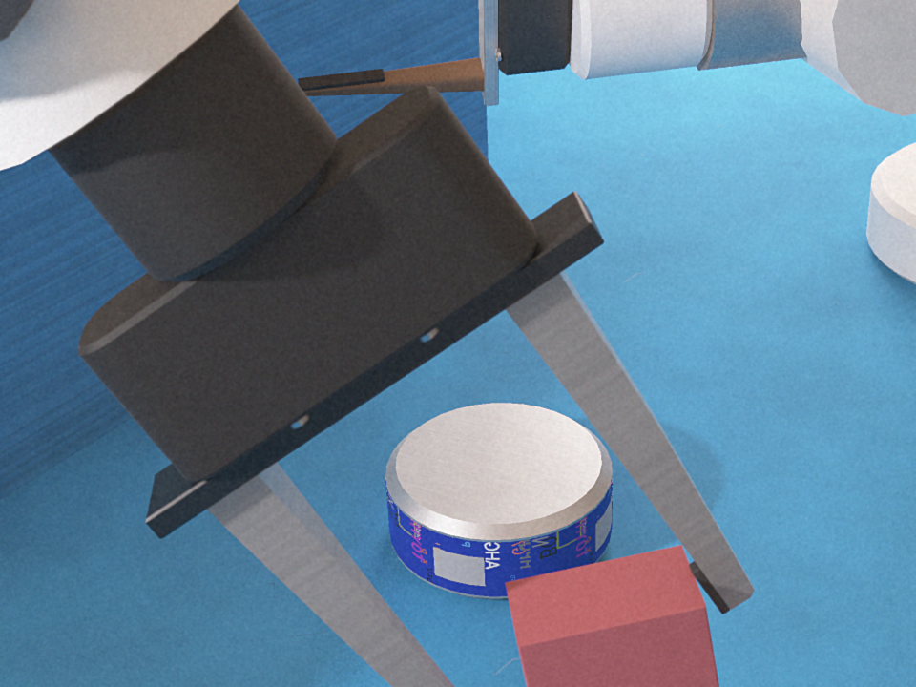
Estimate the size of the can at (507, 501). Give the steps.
True span ~ 8.2 cm
Endpoints: (387, 501), (612, 501)
Span in the image = 612 - 387 = 225 px
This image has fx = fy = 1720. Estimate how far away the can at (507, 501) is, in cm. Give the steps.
Distance from the camera = focal length * true span / span in the image = 1720 * 8.2 / 225 = 62.7 cm
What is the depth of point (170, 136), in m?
0.333
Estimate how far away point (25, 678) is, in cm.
60.5
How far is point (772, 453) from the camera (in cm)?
70.1
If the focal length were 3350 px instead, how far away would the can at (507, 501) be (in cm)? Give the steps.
Distance from the camera = focal length * true span / span in the image = 3350 * 8.2 / 225 = 122.1 cm
